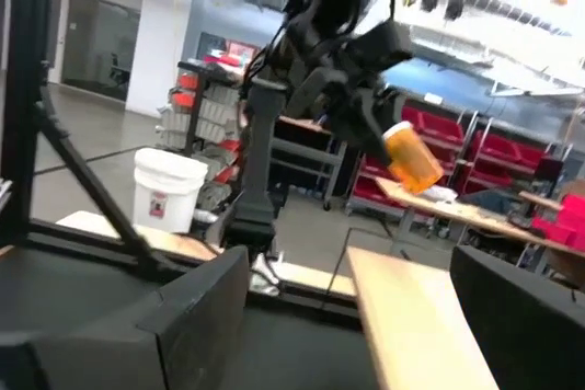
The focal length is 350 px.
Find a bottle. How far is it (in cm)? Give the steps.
Location: (416, 169)
Endpoints: (387, 129), (428, 186)
Size in pixels = sqrt((428 - 387)**2 + (186 - 129)**2) = 70 px
Actual size ~ 7.2 cm
Depth = focal length * actual size / size in pixels = 350 * 7.2 / 70 = 36.0 cm
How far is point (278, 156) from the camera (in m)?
4.305
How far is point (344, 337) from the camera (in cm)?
58.5
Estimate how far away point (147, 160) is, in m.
2.251
